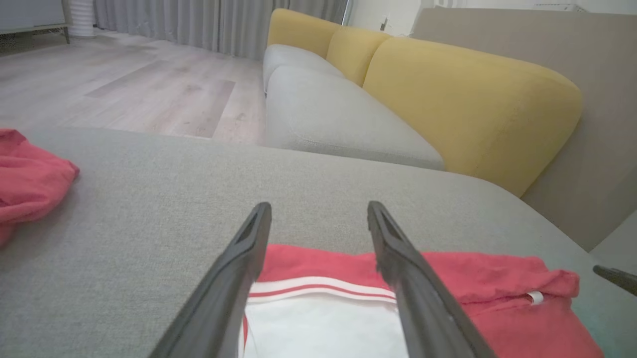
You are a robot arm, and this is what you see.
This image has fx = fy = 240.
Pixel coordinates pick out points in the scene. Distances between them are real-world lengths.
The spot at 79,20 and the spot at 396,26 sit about 9.7 ft from each other.
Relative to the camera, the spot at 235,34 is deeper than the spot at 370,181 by 8.9 ft.
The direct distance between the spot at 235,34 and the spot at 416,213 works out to 12.1 ft.
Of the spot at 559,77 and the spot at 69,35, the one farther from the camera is the spot at 69,35.
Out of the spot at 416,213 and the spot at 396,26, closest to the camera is the spot at 416,213.
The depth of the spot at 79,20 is 7.1 ft.
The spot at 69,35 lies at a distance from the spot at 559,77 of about 11.9 ft.
